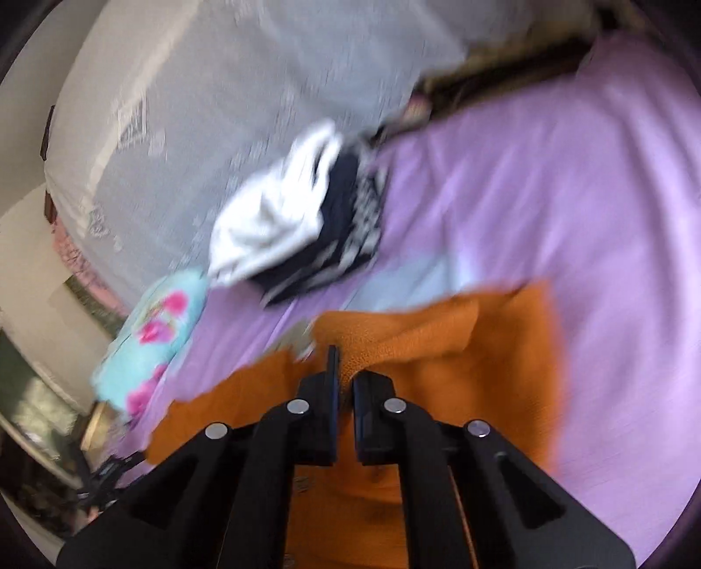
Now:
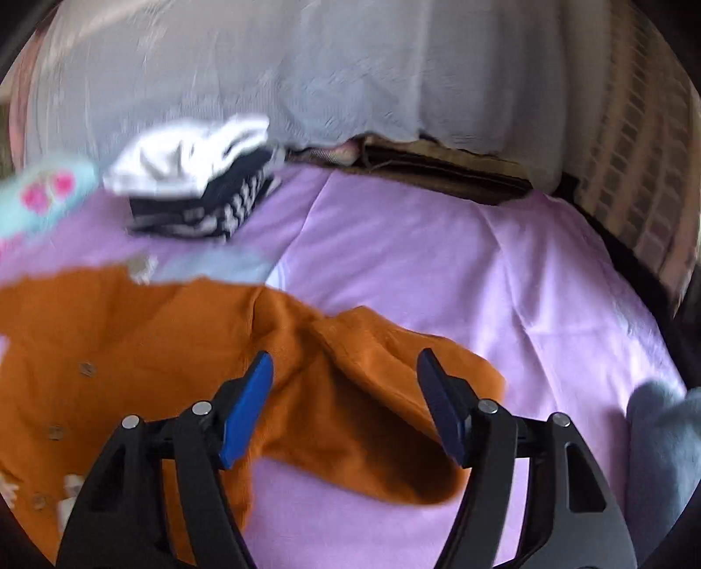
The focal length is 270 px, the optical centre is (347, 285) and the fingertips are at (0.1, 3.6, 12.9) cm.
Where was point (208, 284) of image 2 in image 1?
[392, 321]
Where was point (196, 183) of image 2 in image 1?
[307, 223]
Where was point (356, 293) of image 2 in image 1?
[558, 237]
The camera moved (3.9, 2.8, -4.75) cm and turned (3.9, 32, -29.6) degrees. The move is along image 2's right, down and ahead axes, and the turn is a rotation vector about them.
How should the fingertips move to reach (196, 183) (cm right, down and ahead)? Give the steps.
Same point in image 1: (307, 223)
Lens distortion: too large to triangulate
Estimated depth ≈ 26.1 cm
Right of the camera ≈ -17.5 cm
Down from the camera ≈ -11.9 cm
Offset = (right, down, depth) - fingertips = (-17.5, -11.9, 26.1) - (0.1, 3.6, 12.9) = (-17.6, -15.5, 13.2) cm
Between the fingers? no
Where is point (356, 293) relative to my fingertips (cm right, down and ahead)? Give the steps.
Same point in image 1: (558, 237)
Lens distortion: too large to triangulate
Estimated depth ≈ 25.7 cm
Right of the camera = (x - centre x) · depth / focal length = (356 - 347) · 25.7 / 270 = 0.9 cm
Down from the camera = (y - centre y) · depth / focal length = (293 - 285) · 25.7 / 270 = 0.8 cm
Offset = (right, down, depth) - fingertips = (0.9, 0.8, 25.7) - (0.1, 3.6, 12.9) = (0.8, -2.8, 12.8) cm
Between the fingers? no
